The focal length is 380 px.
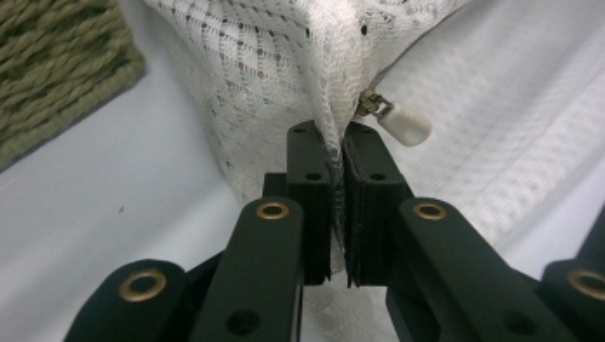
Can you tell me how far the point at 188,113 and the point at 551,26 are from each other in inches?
7.01

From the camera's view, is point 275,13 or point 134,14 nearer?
point 275,13

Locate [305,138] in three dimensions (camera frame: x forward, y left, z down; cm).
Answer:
(9.9, -0.1, -0.9)

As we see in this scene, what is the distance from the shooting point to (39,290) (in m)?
0.114

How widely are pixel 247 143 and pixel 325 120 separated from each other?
0.032 meters

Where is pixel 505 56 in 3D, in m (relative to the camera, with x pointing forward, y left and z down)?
(0.172, -0.094, -0.053)

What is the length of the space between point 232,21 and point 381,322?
0.095 m

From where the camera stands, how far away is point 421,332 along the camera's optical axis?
0.066 meters

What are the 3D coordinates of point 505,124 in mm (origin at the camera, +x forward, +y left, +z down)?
(157, -85, -20)

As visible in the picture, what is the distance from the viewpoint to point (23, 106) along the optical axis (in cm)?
12.1

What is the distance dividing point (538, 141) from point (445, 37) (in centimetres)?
6.1

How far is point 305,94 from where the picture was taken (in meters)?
0.103

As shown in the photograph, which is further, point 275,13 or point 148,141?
point 148,141

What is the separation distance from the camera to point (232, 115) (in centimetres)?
11.5

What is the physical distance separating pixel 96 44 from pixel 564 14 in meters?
0.214

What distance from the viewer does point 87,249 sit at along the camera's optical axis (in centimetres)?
12.1

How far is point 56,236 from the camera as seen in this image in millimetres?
122

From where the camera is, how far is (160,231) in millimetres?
125

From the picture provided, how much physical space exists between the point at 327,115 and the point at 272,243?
4.3 cm

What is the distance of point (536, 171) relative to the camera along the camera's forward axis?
0.480 ft

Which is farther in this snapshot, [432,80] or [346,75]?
[432,80]
